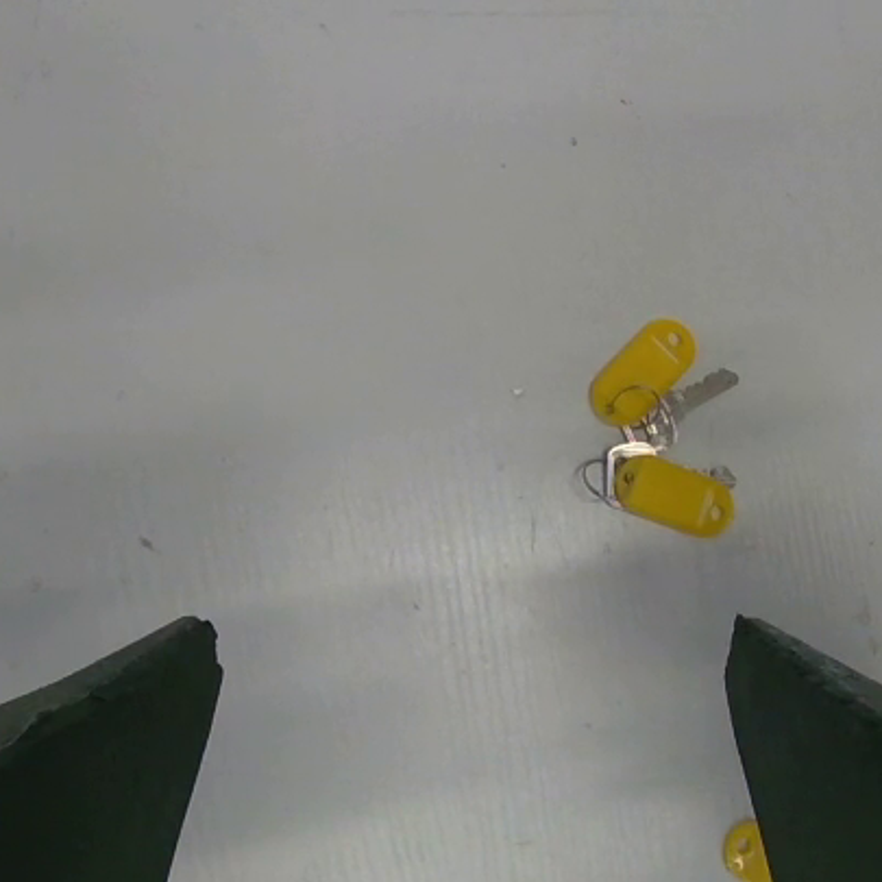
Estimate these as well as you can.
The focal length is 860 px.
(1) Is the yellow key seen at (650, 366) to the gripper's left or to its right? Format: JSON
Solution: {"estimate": "right"}
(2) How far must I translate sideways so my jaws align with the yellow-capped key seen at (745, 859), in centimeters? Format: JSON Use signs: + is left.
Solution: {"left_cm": -10.1}
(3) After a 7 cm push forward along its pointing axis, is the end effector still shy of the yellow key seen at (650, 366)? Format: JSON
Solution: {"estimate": true}
